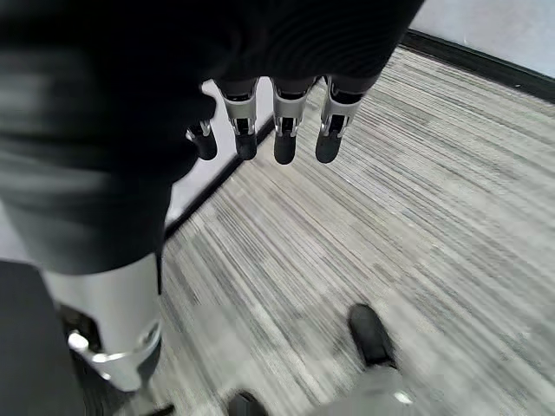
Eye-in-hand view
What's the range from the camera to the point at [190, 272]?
759 mm.
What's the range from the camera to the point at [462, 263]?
532 mm.
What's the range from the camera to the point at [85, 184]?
56 mm.
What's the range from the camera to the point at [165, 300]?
762 mm.
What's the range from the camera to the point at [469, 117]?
606 mm.
